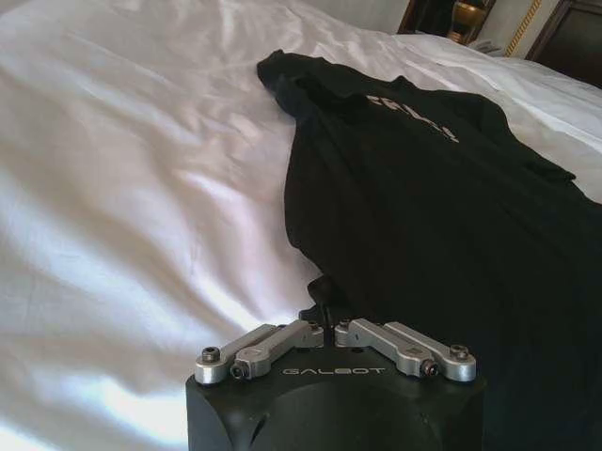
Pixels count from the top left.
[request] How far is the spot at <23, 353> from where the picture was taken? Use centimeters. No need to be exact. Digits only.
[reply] 15
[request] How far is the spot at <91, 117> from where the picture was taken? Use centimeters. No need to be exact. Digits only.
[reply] 27
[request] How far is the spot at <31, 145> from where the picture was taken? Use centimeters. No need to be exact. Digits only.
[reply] 22
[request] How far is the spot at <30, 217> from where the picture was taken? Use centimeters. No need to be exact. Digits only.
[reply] 19
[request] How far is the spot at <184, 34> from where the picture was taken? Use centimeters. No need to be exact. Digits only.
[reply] 58
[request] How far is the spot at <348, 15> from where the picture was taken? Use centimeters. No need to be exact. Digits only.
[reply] 339
